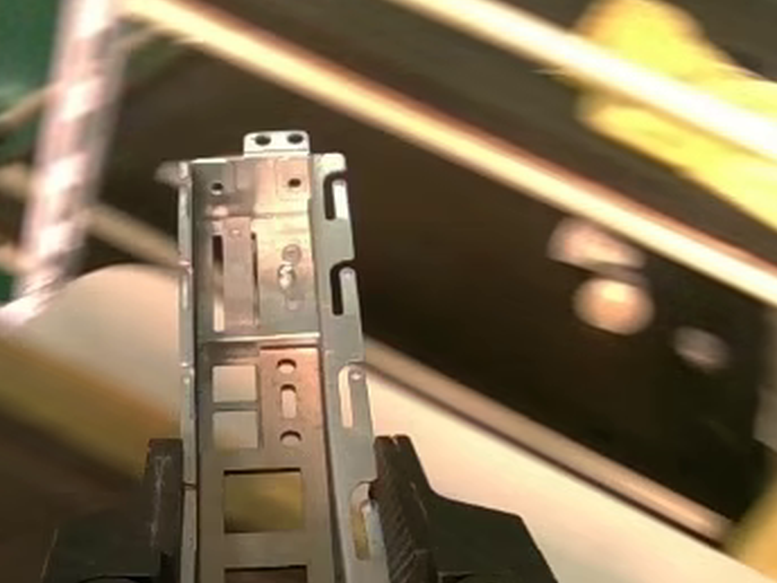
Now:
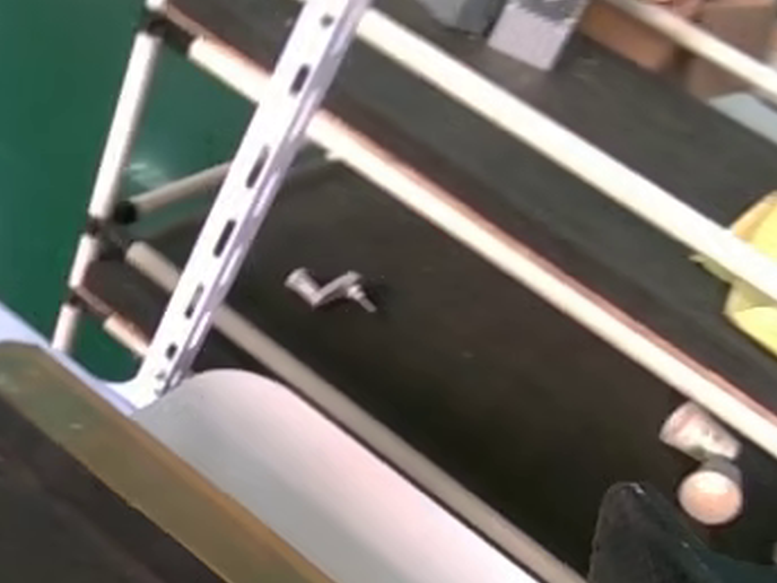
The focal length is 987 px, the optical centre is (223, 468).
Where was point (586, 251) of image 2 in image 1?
[443, 84]
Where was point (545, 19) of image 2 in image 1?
out of view
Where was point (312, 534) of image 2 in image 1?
hidden
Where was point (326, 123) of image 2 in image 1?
out of view
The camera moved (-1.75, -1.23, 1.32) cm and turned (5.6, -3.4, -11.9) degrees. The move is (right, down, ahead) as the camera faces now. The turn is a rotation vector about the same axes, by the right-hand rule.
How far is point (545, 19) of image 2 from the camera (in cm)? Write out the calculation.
Match in image 1: out of view, so can't triangulate
Depth ≈ 123.1 cm
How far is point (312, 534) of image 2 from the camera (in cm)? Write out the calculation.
Match in image 1: hidden, so can't triangulate
Depth ≈ 55.1 cm
